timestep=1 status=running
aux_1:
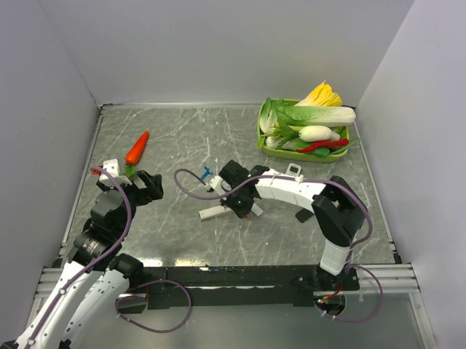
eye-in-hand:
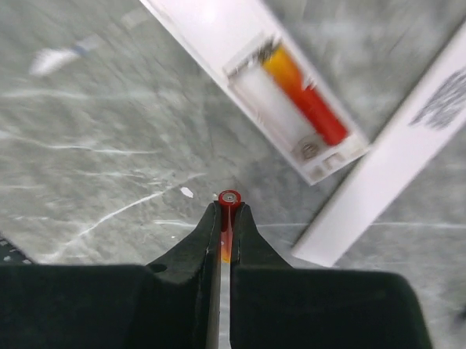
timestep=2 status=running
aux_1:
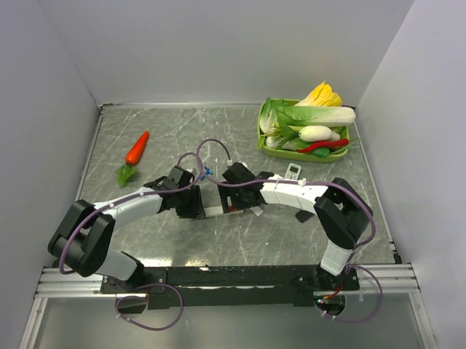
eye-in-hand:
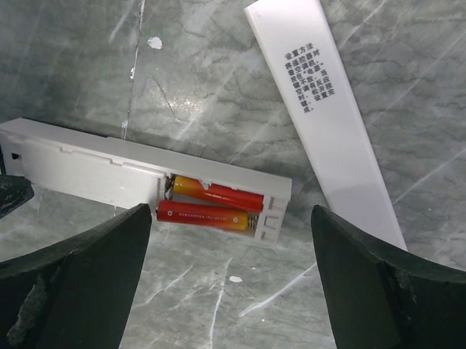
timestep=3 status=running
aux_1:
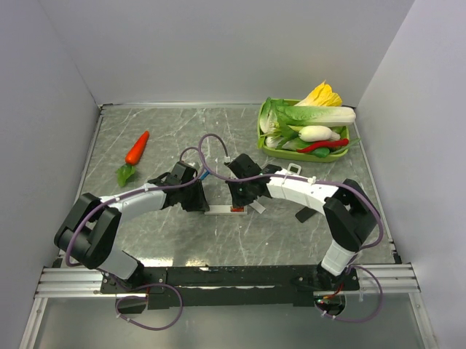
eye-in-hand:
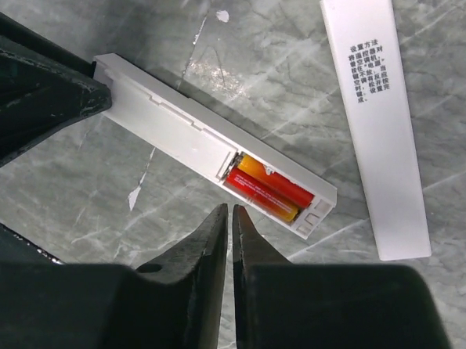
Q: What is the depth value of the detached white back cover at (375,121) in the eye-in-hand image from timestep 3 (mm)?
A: 154 millimetres
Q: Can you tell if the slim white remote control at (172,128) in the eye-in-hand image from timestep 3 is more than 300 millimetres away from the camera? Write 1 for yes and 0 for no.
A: 0
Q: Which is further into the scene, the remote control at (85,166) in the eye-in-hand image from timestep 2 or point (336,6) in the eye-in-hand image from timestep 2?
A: the remote control at (85,166) in the eye-in-hand image from timestep 2
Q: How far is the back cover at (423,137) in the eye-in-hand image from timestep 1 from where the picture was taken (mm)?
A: 135 millimetres
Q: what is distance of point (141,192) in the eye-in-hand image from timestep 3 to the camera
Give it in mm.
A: 224 millimetres
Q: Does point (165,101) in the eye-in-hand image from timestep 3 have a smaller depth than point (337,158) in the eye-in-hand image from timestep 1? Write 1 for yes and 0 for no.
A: 0
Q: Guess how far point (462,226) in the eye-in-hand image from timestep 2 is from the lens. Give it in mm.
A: 152 millimetres
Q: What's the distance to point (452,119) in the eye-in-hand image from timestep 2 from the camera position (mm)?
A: 132 millimetres
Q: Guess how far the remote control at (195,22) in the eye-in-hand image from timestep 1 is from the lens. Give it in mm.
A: 99 millimetres
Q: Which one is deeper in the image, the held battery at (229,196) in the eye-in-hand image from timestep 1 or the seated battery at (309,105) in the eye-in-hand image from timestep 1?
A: the held battery
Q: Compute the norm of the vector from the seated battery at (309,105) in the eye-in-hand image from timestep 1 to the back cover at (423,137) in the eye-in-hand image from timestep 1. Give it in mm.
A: 61 millimetres
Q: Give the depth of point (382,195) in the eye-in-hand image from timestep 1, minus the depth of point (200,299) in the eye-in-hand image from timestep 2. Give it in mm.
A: -53 millimetres
